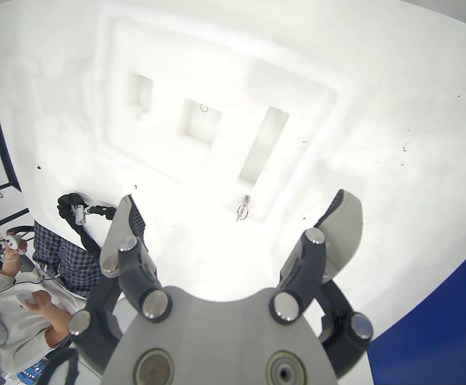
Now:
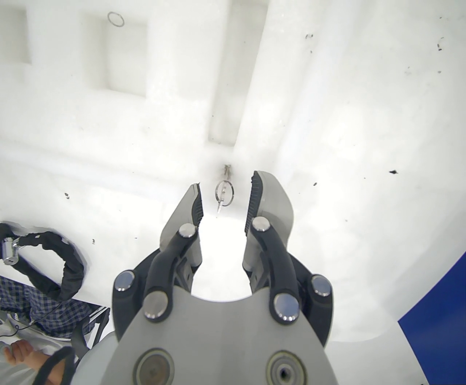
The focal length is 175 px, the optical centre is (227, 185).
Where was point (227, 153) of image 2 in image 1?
[249, 189]
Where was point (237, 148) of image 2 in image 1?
[256, 186]
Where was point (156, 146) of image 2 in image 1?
[208, 174]
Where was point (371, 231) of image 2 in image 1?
hidden
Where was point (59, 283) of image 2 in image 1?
[101, 247]
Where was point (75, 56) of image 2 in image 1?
[174, 115]
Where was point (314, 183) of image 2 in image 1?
[303, 218]
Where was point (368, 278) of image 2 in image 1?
hidden
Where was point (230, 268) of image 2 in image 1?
[234, 264]
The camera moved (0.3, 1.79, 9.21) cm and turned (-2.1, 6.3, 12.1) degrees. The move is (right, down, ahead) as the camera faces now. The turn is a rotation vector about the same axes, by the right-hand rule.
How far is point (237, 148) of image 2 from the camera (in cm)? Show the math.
Match in image 1: (256, 186)
Lens distortion: small
Without the rotation = (256, 186) rotated by (2.1, -6.3, -12.1) degrees = (236, 176)
Shift in y = 176 - 148 = 28 px
Pixels from centre = 176 - 185 = -9 px
Depth = (focal length * move down - pixels from centre * move ahead) / shift = (175 * 1.79 - (-9) * 9.21) / 28 = (313.25 - (-82.89)) / 28 = 396.14 / 28 = 14.1 cm
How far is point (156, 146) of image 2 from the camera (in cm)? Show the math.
Match in image 1: (208, 174)
Lens distortion: small
Without the rotation = (208, 174) rotated by (2.1, -6.3, -12.1) degrees = (186, 174)
Shift in x = 186 - 156 = 30 px
Pixels from centre = 186 - 227 = -41 px
Depth = (focal length * move right - pixels from centre * move ahead) / shift = (175 * 0.3 - (-41) * 9.21) / 30 = (52.5 - (-377.61)) / 30 = 430.11 / 30 = 14.3 cm
